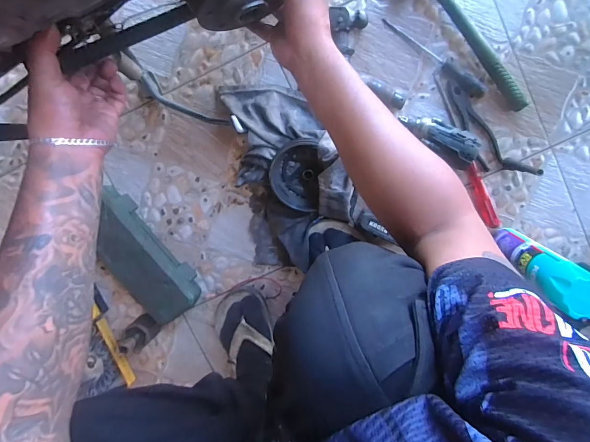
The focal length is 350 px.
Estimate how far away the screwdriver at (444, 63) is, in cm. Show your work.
Edges: (384, 18), (478, 98)
Actual size across the line of sight ~ 22.6 cm
Size in pixels = sqrt((478 - 384)**2 + (98 - 18)**2) = 123 px
Depth = focal length * actual size / size in pixels = 350 * 22.6 / 123 = 64.3 cm
